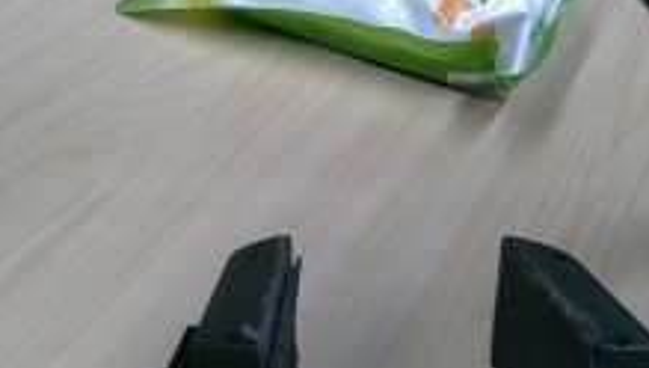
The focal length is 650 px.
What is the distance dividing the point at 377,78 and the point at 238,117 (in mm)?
69

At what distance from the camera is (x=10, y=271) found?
0.692ft

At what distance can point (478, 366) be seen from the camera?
191 mm

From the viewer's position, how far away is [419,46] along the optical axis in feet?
0.945

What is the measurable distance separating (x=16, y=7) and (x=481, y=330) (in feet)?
0.906

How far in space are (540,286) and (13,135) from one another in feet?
0.768

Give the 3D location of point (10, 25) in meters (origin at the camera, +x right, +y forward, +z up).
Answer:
(-0.150, 0.320, 0.075)

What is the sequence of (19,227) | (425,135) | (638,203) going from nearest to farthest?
1. (19,227)
2. (638,203)
3. (425,135)

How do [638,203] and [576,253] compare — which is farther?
[638,203]

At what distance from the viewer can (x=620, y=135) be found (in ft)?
0.917

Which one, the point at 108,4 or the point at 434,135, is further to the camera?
the point at 108,4

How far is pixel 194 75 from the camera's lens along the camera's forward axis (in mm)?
297

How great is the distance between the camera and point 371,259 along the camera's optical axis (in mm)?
221

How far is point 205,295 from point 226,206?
41 mm

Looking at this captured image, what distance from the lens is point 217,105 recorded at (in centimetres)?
28.2

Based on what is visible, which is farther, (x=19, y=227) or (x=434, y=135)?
(x=434, y=135)

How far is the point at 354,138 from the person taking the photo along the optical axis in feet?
0.883

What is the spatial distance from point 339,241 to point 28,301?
0.103m

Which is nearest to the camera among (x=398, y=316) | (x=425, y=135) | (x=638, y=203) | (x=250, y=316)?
(x=250, y=316)

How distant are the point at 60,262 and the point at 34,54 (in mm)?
129

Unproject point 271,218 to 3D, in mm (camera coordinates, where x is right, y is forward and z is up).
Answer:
(-19, 234, -13)

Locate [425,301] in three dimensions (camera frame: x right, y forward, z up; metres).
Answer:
(0.033, 0.209, -0.039)

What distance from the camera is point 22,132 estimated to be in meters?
0.263
